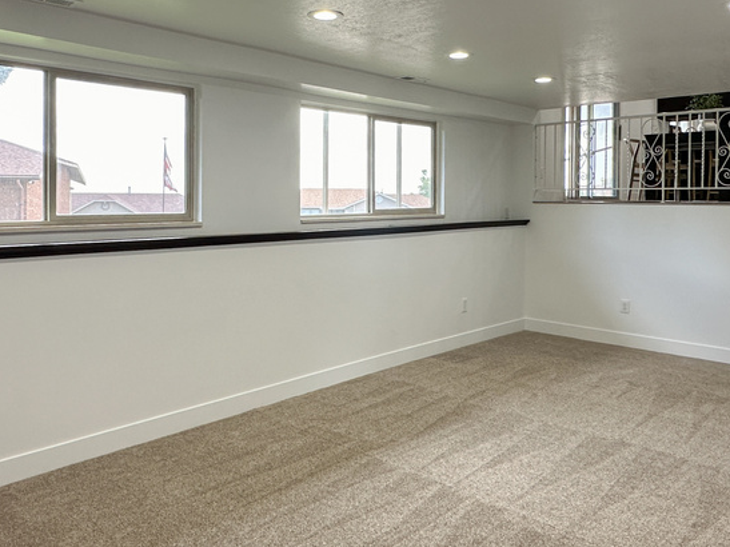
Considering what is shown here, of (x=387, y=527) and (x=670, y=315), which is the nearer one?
(x=387, y=527)

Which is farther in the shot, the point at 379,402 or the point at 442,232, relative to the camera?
the point at 442,232

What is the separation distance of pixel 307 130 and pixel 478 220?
215 centimetres

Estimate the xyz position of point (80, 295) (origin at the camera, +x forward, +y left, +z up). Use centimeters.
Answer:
(341, 144, -10)

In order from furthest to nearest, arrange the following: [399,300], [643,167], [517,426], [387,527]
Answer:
1. [643,167]
2. [399,300]
3. [517,426]
4. [387,527]

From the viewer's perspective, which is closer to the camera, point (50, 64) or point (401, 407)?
point (50, 64)

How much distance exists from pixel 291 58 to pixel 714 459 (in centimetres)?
323

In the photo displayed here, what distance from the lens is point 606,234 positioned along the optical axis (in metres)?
6.09

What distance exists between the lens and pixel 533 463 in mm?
3462

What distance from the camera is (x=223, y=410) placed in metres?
4.11

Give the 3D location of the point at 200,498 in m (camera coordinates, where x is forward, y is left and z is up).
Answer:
(3.06, 0.72, -0.97)

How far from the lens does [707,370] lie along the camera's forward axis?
17.3ft

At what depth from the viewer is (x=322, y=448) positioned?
11.9 feet

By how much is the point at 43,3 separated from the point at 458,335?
163 inches

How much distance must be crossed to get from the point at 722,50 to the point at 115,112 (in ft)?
11.6

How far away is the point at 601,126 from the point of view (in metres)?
8.81

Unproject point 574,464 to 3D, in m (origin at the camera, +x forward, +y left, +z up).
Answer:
(3.46, -1.04, -0.93)

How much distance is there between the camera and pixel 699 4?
9.52ft

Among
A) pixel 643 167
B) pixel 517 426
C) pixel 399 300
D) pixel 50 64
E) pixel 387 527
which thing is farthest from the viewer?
pixel 643 167

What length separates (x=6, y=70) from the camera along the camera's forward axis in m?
3.24

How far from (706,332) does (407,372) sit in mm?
2523

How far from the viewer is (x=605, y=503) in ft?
10.0

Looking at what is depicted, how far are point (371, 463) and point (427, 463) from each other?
0.91ft
